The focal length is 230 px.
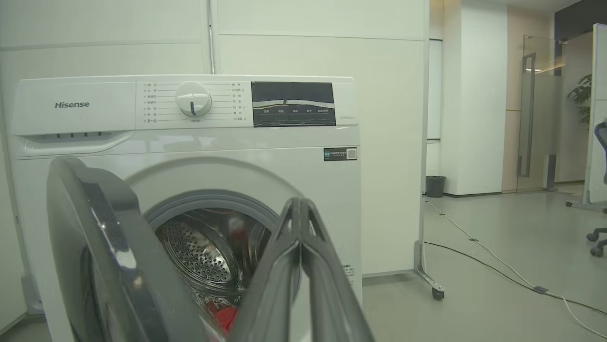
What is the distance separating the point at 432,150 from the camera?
10.710 feet

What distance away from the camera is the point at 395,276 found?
130.1 centimetres

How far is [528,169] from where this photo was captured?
10.460 ft

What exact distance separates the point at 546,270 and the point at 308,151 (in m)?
1.723

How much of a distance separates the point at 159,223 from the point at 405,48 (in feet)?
3.844

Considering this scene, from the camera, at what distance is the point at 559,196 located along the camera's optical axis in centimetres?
306.5

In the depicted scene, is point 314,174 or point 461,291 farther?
point 461,291

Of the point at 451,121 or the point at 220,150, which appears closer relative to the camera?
the point at 220,150

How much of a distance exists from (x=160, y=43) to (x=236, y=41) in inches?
12.11

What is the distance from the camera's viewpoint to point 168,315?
0.410 ft

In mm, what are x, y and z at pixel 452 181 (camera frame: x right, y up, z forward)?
(2014, 18, 3104)

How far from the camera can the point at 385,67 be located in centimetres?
103.1

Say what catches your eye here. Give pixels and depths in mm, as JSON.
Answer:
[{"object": "dark bin", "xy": [434, 186], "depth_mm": 3165}, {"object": "white washing machine", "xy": [199, 143], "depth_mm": 399}]

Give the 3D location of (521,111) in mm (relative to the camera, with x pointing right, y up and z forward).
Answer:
(2972, 970, 3021)

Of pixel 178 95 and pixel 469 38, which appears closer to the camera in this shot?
pixel 178 95

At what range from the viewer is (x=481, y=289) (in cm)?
114.5

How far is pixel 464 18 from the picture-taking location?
2704 millimetres

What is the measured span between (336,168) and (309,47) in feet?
2.511
